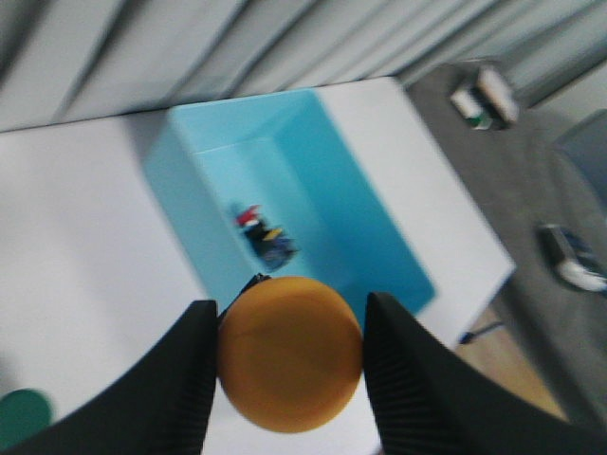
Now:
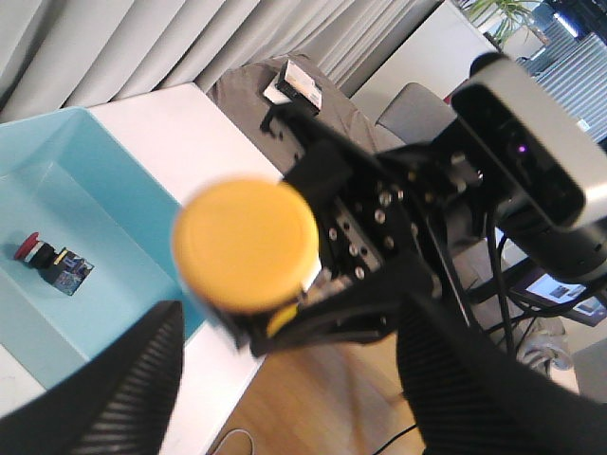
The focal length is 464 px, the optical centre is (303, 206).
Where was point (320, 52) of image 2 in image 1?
[511, 60]
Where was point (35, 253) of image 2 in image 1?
[255, 225]
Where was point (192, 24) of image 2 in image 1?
[423, 17]
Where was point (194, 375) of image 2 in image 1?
hidden
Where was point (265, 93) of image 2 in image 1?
[453, 97]
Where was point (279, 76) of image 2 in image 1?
[470, 80]
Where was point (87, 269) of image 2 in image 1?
[294, 251]
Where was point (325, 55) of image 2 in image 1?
[516, 64]
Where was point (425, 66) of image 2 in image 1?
out of view
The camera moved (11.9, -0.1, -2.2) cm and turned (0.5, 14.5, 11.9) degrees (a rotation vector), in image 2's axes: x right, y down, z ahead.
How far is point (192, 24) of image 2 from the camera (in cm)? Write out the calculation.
Match in image 1: (423, 17)
Lens distortion: small
Corrected for the turn = (423, 17) rotated by (-0.5, -14.5, -11.9) degrees = (264, 18)
Disparity in x = 264 − 192 = 72 px
Pixels from centre = 264 − 303 = -39 px
Depth = (focal length × move right − pixels from centre × move ahead) / disparity = (464 × 11.9 − (-39) × (-2.2)) / 72 = (5521.6 − 85.8) / 72 = 5435.8 / 72 = 75.5 cm
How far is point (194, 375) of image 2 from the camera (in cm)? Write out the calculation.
Match in image 1: hidden, so can't triangulate
Depth ≈ 60.2 cm
